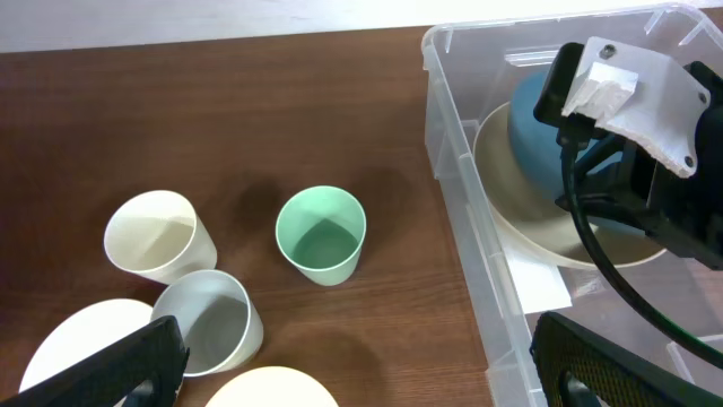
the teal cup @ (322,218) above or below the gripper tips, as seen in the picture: above
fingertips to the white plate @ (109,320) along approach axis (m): 0.176
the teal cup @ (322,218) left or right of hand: left
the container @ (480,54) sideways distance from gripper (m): right: 0.122
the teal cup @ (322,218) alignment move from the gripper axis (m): left: 0.039, down: 0.103
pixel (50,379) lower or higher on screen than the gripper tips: lower
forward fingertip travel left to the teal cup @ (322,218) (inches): 10.0
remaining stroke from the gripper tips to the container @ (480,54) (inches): 13.1
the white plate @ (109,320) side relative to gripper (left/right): left
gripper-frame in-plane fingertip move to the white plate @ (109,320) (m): left: 0.227, down: 0.165
